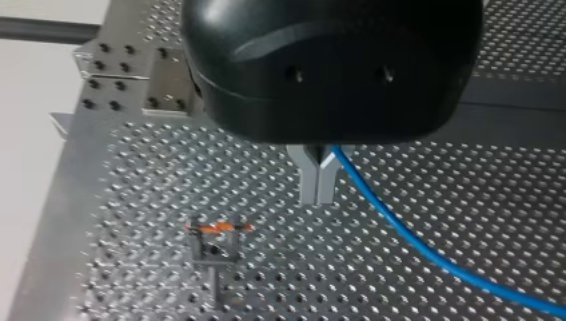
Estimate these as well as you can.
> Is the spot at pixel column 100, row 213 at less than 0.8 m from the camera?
Yes
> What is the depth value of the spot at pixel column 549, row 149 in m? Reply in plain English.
It's about 0.522 m away.
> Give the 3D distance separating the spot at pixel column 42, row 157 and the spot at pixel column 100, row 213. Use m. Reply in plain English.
About 0.121 m.
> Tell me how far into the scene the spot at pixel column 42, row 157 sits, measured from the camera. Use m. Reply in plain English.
About 0.454 m.
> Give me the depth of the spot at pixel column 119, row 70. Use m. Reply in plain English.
0.493 m, roughly.
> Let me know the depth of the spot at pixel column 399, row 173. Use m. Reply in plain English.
Roughly 0.471 m.
